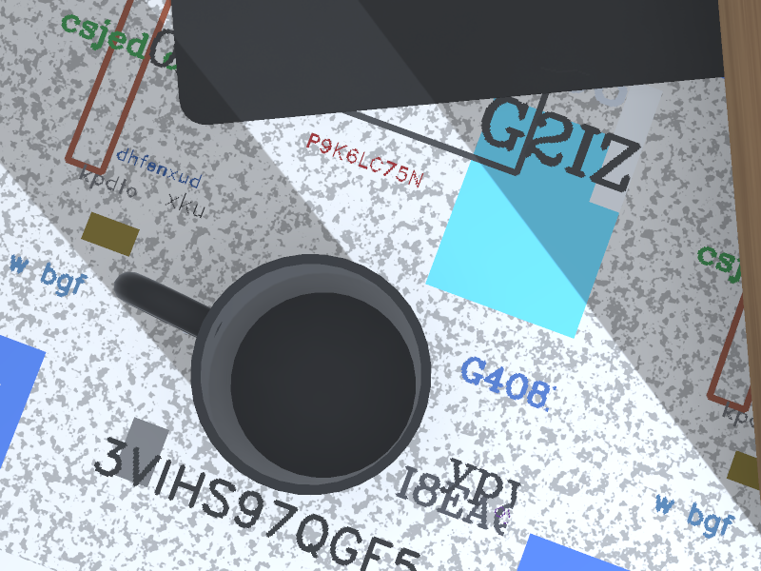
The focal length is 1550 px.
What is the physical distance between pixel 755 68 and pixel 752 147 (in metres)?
0.027

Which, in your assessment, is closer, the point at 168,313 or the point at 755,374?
the point at 168,313

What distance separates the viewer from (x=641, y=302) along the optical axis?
0.554 metres

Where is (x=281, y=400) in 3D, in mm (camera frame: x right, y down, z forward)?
(-35, 40, 547)

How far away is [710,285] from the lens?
554 mm

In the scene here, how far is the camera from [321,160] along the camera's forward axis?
55.9 cm

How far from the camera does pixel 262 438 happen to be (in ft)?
1.789

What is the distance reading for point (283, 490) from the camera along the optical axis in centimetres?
45.6

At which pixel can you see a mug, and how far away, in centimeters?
(301,369), 54.8 centimeters

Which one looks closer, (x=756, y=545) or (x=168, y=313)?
(x=168, y=313)

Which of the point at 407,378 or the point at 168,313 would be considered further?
the point at 407,378

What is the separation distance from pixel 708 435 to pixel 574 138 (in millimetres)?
116

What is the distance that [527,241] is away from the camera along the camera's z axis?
0.556m

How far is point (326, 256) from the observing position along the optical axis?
0.462m

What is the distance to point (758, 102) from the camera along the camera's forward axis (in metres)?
0.515

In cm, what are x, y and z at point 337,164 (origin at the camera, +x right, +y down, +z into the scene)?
(-1.6, -4.4, 55.9)

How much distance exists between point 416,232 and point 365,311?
0.112ft

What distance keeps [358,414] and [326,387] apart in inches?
0.57
